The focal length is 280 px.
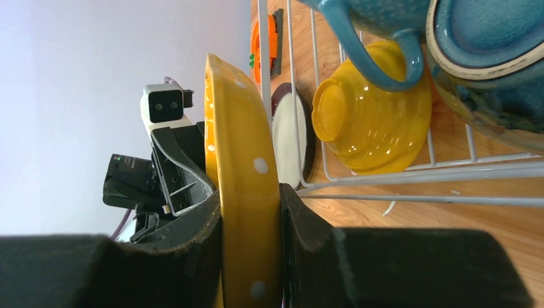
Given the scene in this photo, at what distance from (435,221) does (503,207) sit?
54 mm

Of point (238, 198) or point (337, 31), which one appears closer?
point (238, 198)

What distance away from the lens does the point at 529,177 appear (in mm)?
164

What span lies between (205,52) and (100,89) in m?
0.290

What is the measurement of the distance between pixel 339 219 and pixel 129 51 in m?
0.678

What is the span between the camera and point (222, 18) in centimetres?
77.7

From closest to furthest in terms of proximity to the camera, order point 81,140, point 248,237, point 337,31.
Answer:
point 248,237 → point 337,31 → point 81,140

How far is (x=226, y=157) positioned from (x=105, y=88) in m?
0.746

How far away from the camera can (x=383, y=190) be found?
0.282 m

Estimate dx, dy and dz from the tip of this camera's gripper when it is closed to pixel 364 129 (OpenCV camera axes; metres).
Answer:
(0.080, -0.036, 0.064)

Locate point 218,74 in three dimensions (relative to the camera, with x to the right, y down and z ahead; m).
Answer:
(-0.022, -0.034, 0.120)

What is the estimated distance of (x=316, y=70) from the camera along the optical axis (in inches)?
15.59

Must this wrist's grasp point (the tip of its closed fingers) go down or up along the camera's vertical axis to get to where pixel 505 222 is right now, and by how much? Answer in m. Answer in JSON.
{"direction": "down", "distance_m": 0.028}

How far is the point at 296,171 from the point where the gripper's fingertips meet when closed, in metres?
0.309

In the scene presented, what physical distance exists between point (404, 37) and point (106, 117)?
73.5 cm

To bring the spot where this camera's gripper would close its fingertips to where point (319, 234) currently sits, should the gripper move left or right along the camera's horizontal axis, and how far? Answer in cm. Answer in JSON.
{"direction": "right", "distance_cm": 2.0}

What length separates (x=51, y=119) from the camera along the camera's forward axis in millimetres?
672

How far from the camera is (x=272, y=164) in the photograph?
4.32 inches

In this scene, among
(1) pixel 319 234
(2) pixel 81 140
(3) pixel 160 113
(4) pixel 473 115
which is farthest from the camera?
(2) pixel 81 140

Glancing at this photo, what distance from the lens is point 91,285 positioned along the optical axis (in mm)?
32

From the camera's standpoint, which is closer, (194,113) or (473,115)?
(473,115)

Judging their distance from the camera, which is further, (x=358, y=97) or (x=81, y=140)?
(x=81, y=140)

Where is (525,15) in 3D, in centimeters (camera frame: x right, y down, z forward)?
(8.6, -4.6, 9.2)

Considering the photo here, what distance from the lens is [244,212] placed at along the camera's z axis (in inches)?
3.86

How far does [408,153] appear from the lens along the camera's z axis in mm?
208

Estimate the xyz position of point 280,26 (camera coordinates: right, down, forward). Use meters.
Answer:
(0.021, -0.250, 0.544)

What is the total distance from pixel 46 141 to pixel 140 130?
0.218 meters
